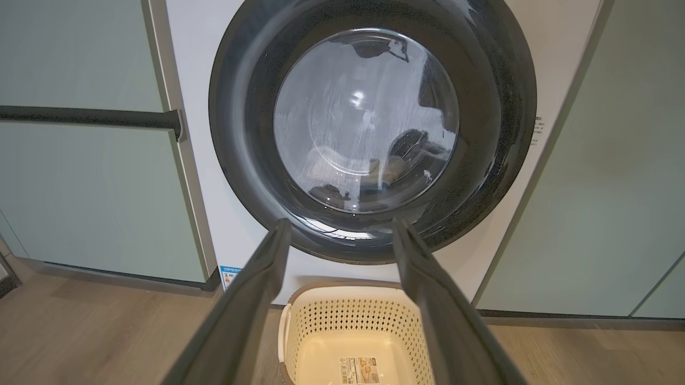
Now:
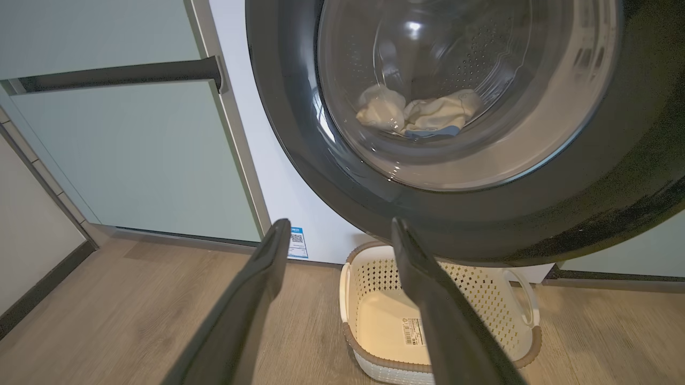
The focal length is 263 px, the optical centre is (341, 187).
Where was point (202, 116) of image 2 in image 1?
[157, 160]
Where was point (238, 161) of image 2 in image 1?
[189, 203]
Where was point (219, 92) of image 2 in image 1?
[177, 140]
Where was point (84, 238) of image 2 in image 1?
[6, 273]
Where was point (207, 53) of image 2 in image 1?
[170, 107]
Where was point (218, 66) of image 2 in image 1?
[179, 118]
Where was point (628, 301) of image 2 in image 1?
[536, 336]
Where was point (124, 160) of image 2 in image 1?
[68, 194]
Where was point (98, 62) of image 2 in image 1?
[58, 102]
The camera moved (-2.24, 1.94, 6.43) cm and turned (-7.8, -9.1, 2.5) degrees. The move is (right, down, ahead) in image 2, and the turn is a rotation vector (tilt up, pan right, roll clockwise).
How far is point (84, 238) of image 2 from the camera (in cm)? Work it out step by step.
Same point in image 1: (6, 273)
Lens distortion: too large to triangulate
Estimated depth ≈ 80.3 cm
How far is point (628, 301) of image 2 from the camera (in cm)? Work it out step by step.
Same point in image 1: (536, 336)
Lens distortion: too large to triangulate
Estimated depth ≈ 54.4 cm
